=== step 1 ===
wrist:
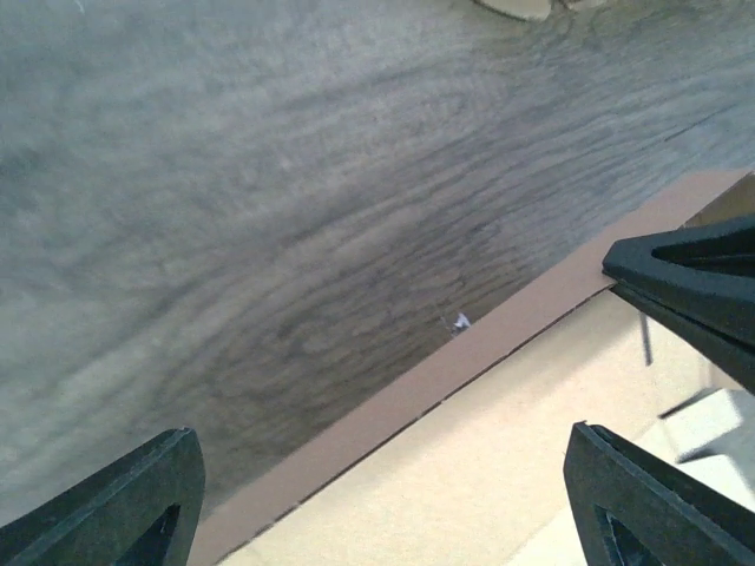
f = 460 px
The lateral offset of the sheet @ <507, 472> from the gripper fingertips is 6.2 cm to the right.
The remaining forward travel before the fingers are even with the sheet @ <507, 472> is 9.7 cm.
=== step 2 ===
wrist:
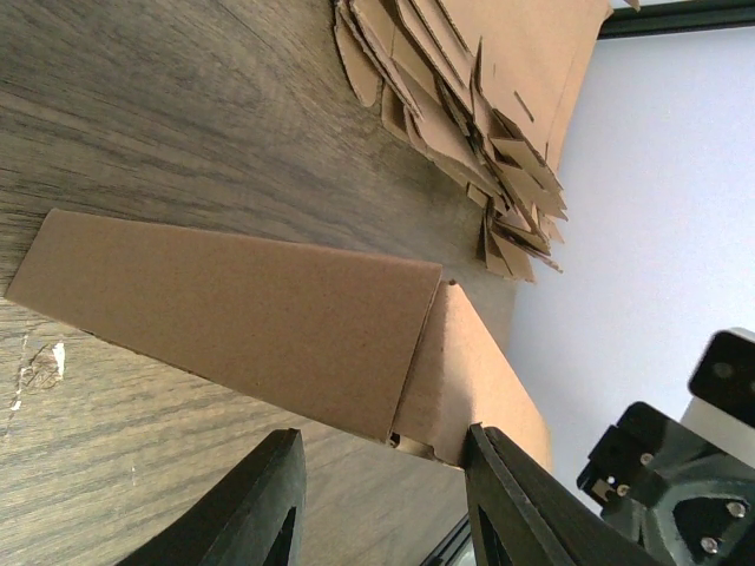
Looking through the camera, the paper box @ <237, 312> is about 9.6 cm away.
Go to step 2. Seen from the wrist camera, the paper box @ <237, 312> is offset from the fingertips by 3.1 cm to the left.
